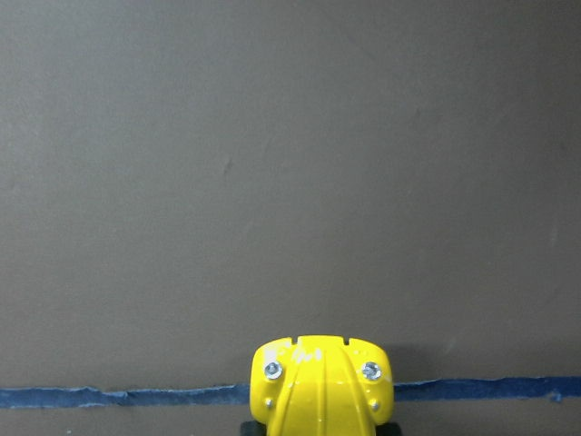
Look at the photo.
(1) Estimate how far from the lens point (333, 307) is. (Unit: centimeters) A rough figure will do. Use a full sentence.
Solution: Point (333, 307) appears at a camera distance of 20 cm.
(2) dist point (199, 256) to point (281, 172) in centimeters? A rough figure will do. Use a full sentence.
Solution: The direct distance between point (199, 256) and point (281, 172) works out to 6 cm.
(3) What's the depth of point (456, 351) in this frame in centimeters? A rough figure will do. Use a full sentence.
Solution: In this image, the depth of point (456, 351) is roughly 20 cm.
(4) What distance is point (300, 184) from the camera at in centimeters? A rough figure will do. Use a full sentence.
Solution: Point (300, 184) lies at roughly 20 cm from the camera.
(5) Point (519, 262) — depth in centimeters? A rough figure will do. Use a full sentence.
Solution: In camera coordinates, point (519, 262) has a depth of 20 cm.
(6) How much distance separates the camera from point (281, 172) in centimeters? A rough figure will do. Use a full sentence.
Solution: Point (281, 172) appears at a camera distance of 20 cm.
